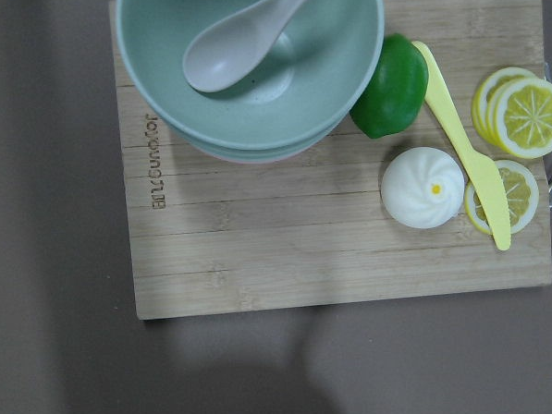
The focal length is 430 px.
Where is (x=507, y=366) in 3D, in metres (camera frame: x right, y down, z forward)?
(0.194, 0.134, 0.358)

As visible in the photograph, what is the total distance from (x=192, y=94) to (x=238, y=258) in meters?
0.13

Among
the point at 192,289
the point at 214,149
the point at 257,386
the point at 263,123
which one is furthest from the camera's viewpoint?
the point at 257,386

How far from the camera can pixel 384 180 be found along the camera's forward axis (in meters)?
0.32

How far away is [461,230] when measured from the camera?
33.6cm

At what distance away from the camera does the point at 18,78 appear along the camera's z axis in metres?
0.32

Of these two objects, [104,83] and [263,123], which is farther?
[104,83]

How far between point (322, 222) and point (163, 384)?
183mm

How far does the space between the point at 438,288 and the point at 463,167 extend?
0.10 meters

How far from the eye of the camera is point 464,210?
33.4 centimetres

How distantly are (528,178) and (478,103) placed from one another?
0.07 metres

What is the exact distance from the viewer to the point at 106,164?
1.085ft

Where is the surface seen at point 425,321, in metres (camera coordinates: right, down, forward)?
(0.123, 0.094, 0.352)

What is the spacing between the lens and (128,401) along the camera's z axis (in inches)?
13.46

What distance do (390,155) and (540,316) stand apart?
189 mm

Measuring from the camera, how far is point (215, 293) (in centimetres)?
32.6

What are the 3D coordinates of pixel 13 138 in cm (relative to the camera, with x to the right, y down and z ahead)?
(-20.1, -5.3, 32.6)

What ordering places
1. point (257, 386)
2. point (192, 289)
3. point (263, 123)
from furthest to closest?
point (257, 386) → point (192, 289) → point (263, 123)

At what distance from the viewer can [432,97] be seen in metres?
0.32

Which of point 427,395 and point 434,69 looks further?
point 427,395

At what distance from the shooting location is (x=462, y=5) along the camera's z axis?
331mm

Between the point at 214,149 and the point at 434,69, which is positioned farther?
the point at 434,69

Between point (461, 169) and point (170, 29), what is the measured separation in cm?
23.3
